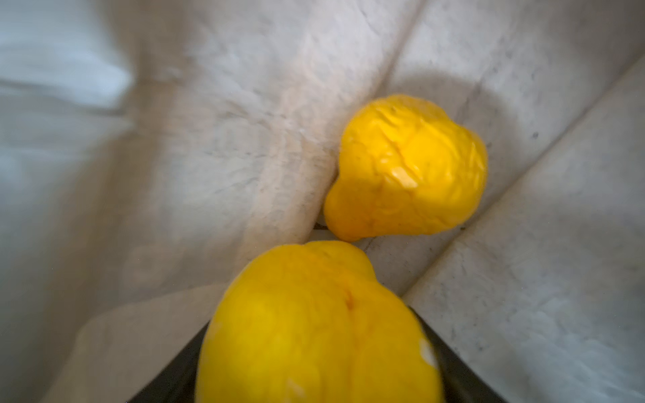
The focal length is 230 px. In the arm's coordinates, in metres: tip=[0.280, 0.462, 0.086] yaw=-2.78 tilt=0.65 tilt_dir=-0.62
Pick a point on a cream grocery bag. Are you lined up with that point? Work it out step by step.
Cream grocery bag: at (209, 139)
Where the gripper would land if lowered vertically: (310, 320)
Offset right in the image ≈ -0.027 m
Offset up in the image ≈ 0.067 m
Image right, in the arm's axes = (cos(yaw), sin(yaw)) = (cos(-2.78), sin(-2.78)) = (-0.935, -0.354)
Image up, in the arm's axes = (-sin(yaw), cos(yaw)) = (0.354, -0.935)
Move = offset right * image right + offset up * image up = -0.027 * (-0.935, -0.354) + 0.067 * (0.354, -0.935) = (0.049, -0.053) m
Target = tip + move = (0.280, 0.462) + (0.049, -0.053) = (0.329, 0.409) m
Length of the move = sqrt(0.049^2 + (-0.053)^2) = 0.072 m
Lined up (within 0.02 m)? 0.072 >= 0.02, so no
